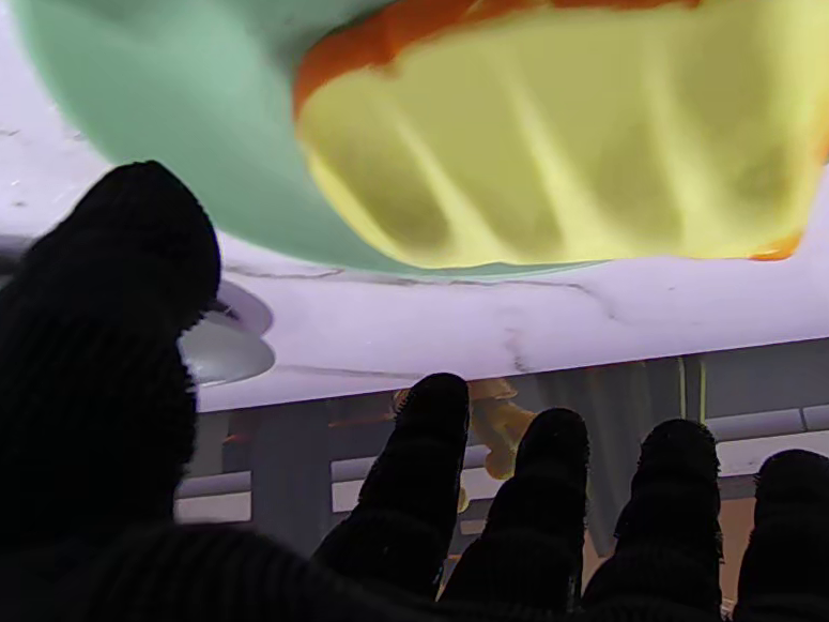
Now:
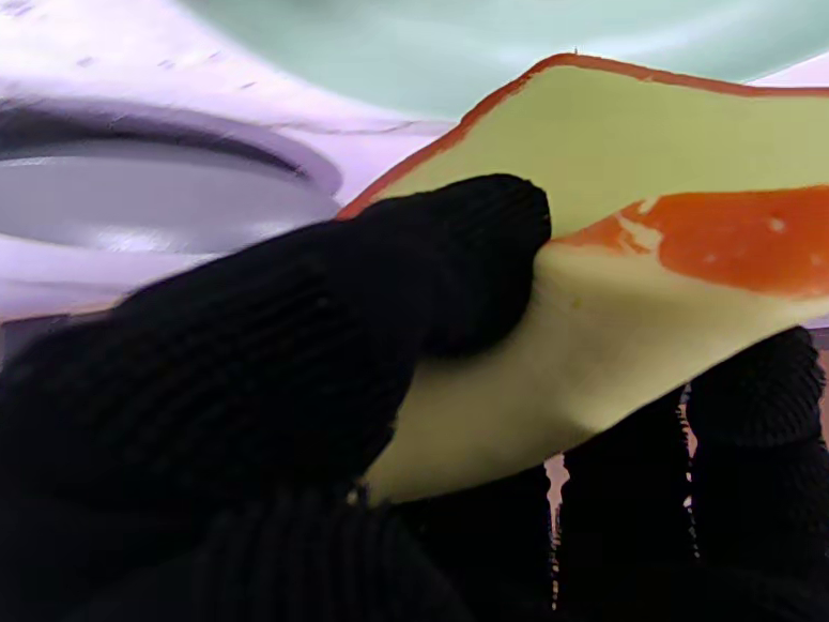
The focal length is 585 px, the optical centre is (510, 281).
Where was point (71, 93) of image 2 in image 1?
out of view
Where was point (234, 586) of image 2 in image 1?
on the gripper
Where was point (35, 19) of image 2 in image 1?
out of view
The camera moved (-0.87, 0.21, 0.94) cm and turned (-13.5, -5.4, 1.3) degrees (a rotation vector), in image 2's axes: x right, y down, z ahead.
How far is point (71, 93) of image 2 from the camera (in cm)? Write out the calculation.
Match in image 1: out of view, so can't triangulate
Depth ≈ 20.1 cm
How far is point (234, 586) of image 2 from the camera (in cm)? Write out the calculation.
Match in image 1: it moves with the camera, so can't triangulate
Depth ≈ 4.7 cm
